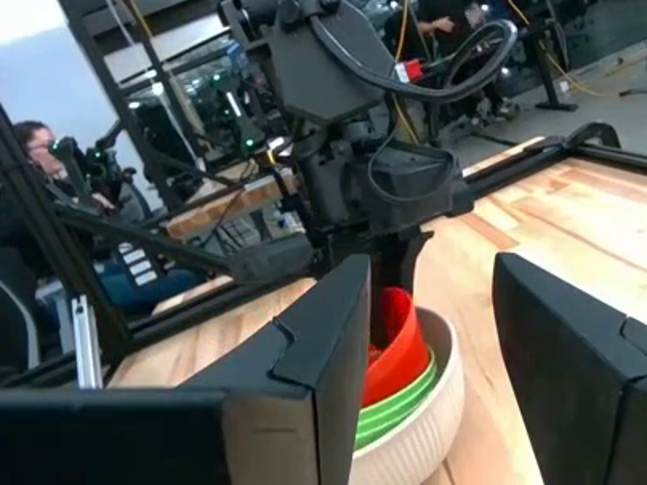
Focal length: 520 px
<question>Next target the off-white bowl at [399, 460]: what gripper-frame move gets the fingertips there (mm)?</question>
<answer>7 mm left / 185 mm down / 125 mm forward.</answer>
<question>How far above or below the gripper's pointing line does the red bowl at [396, 370] sit in the in-hand camera (mm)?</question>
<answer>147 mm down.</answer>
<question>Along the gripper's forward direction, how far do the fingertips have left to the green bowl at [385, 413] (mm)?</question>
<answer>141 mm.</answer>
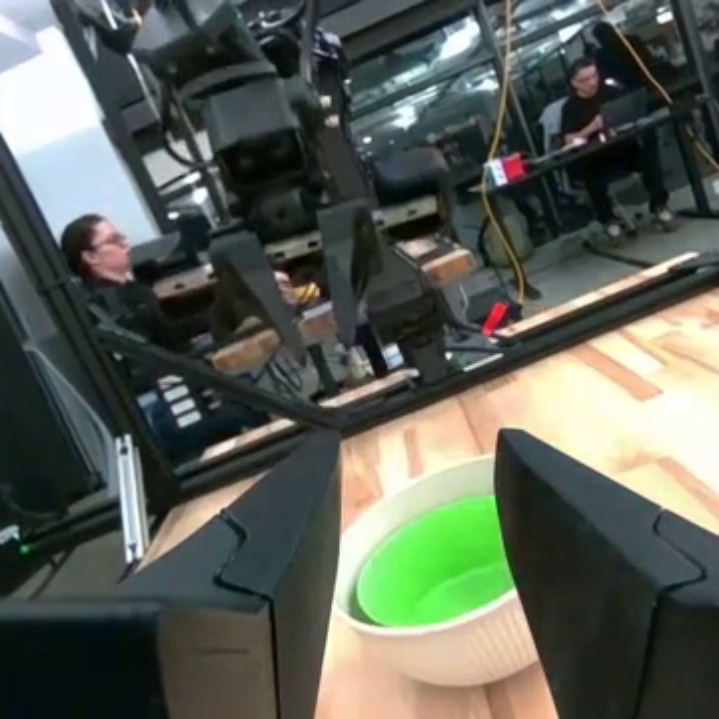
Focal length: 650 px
<question>Next target the off-white bowl at [472, 650]: what gripper-frame move gets the fingertips there (mm)?</question>
<answer>34 mm right / 164 mm down / 126 mm forward.</answer>
<question>How far above or below the gripper's pointing line does the green bowl at [436, 576] sit in the in-hand camera (mm)?</question>
<answer>214 mm down.</answer>
<question>Along the gripper's forward direction, how far do the fingertips have left to the green bowl at [436, 576] (mm)?</question>
<answer>237 mm.</answer>
